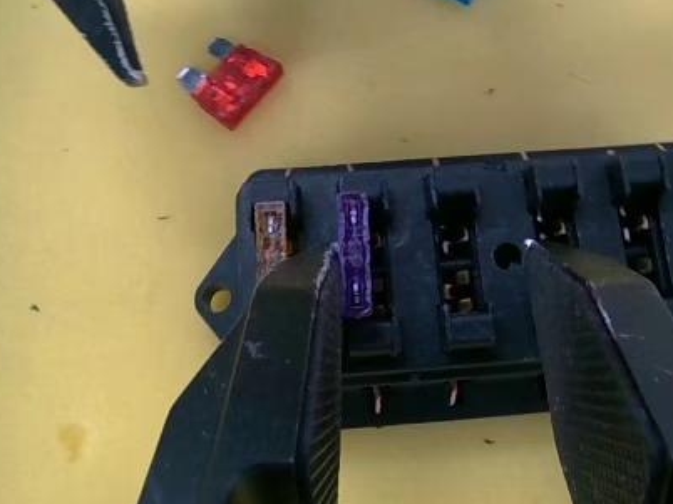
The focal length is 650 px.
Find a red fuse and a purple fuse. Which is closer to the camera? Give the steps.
Red fuse: pixel (230, 91), depth ≈ 14.6 cm
Purple fuse: pixel (355, 275), depth ≈ 11.1 cm
Comparison: 11.1 < 14.6
Closer: purple fuse
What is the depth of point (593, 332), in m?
0.07
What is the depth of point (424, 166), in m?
0.12
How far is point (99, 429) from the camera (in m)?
0.13
